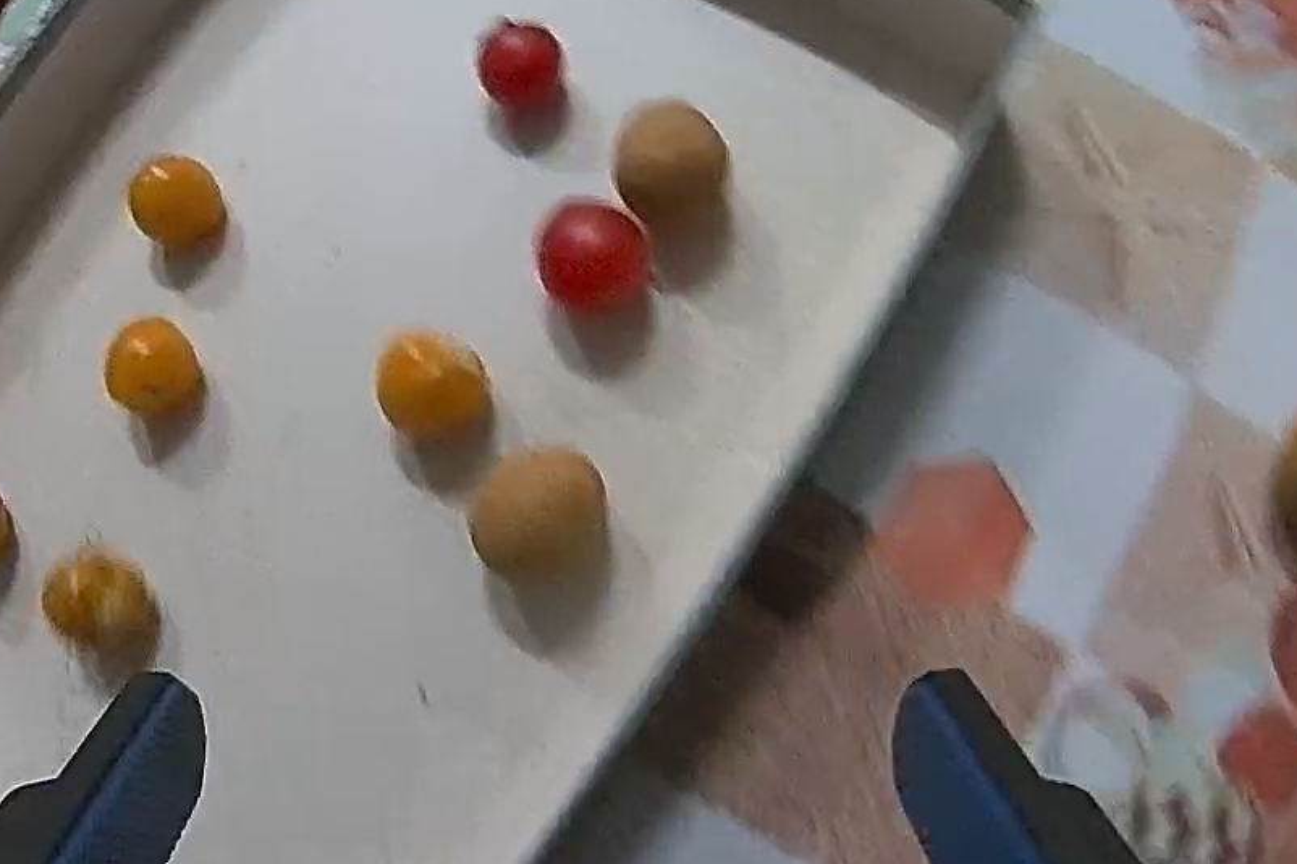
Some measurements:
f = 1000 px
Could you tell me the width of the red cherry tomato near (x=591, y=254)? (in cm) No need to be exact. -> It's about 2 centimetres across.
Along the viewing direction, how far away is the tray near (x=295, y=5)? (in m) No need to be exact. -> The camera is 0.24 metres from the tray near (x=295, y=5).
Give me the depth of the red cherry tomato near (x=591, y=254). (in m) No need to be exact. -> 0.19 metres or so.
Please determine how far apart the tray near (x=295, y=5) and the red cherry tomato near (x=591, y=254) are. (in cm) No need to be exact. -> It's about 12 centimetres.
